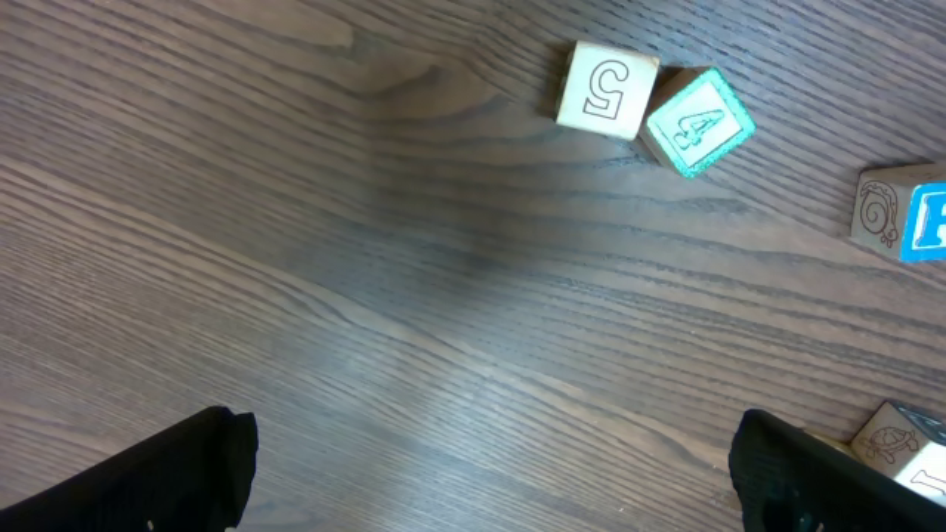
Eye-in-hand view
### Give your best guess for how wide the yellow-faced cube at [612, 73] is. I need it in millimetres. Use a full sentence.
A grasp on the yellow-faced cube at [612, 73] requires a jaw opening of about 31 millimeters.

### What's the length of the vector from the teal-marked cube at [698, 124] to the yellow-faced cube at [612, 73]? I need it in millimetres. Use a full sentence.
The direct distance between the teal-marked cube at [698, 124] and the yellow-faced cube at [612, 73] works out to 37 millimeters.

